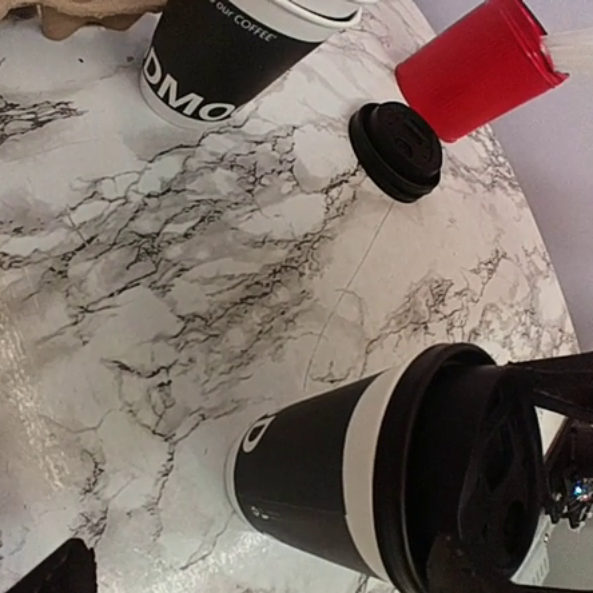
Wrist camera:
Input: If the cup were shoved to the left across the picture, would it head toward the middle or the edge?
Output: The middle.
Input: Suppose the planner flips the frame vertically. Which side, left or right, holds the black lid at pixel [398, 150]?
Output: Right.
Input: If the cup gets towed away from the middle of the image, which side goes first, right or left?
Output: Right.
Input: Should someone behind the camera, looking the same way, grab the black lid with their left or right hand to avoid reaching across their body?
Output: Right.
